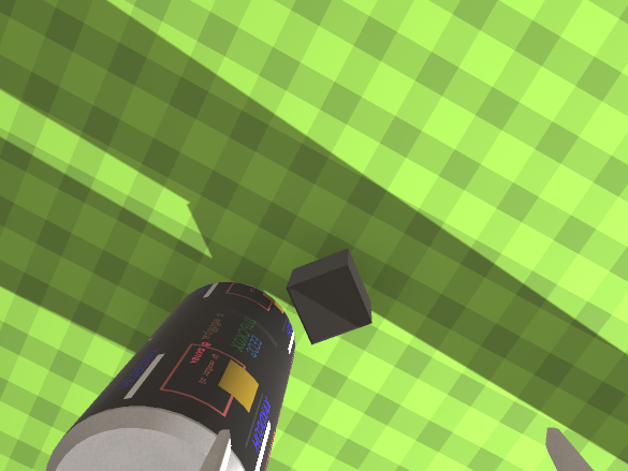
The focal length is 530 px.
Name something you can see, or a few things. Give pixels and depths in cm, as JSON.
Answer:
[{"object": "cube", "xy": [330, 296], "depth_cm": 23.8}, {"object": "can", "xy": [186, 400], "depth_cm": 16.4}]

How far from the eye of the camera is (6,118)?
0.26m

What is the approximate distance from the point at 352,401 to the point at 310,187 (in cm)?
11.7

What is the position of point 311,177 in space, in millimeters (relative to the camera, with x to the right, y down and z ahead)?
(-1, -28, 256)

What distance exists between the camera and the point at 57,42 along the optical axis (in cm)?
24.9

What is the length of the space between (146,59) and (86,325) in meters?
0.14

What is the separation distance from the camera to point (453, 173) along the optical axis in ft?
0.82

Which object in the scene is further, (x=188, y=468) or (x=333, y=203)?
(x=333, y=203)

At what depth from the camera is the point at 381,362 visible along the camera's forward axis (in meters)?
0.28

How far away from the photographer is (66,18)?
247 mm

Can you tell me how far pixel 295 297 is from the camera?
23.9 cm

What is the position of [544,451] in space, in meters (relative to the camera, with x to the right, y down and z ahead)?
(0.123, 0.115, 0.282)

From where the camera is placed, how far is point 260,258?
26.7 cm

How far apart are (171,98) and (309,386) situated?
0.532ft

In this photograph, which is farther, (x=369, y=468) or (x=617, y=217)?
(x=369, y=468)

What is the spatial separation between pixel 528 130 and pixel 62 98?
21.9cm

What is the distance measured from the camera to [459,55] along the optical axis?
23.7cm

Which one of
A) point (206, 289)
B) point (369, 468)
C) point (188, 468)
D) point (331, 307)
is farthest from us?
point (369, 468)
